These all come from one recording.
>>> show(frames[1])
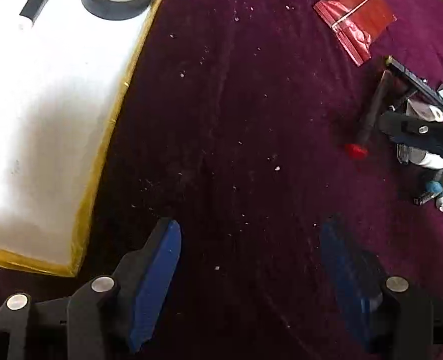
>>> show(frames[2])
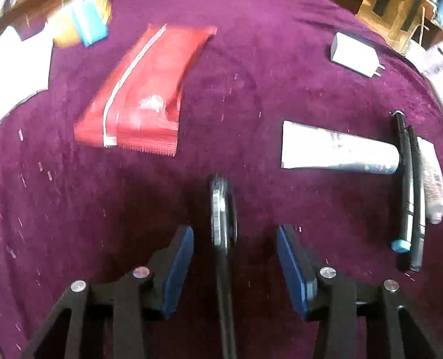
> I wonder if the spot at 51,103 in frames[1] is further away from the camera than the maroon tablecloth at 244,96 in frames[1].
no
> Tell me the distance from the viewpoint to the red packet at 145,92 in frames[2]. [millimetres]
145 mm
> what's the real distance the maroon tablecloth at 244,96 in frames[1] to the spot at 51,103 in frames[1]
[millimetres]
143 mm
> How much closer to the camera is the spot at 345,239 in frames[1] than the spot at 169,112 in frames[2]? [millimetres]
52 mm
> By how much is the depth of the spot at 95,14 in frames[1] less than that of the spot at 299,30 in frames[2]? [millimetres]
63 mm
